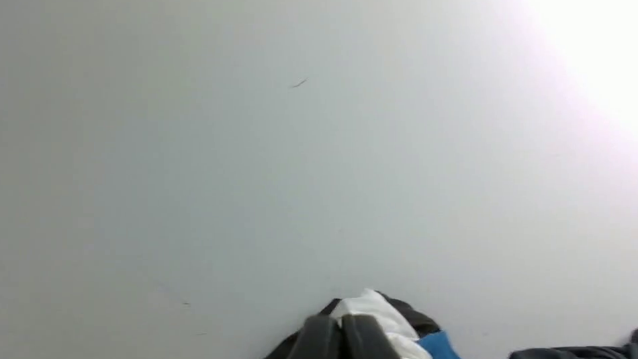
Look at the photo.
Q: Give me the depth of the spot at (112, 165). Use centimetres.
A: 82.8 cm.
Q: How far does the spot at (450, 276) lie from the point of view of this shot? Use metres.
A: 0.778 m.
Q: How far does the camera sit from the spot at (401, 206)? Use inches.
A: 30.8 in.
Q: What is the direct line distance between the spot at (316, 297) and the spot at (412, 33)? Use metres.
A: 0.361 m.
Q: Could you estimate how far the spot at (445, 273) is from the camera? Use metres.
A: 0.779 m.
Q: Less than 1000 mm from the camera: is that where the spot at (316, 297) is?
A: Yes.
